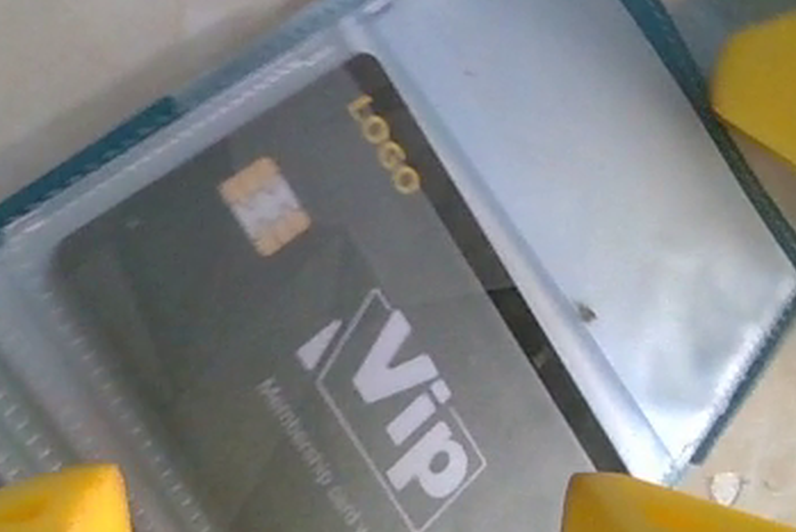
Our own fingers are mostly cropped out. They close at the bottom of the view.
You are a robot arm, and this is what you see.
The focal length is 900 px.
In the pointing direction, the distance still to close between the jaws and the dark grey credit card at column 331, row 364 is 1 inch.
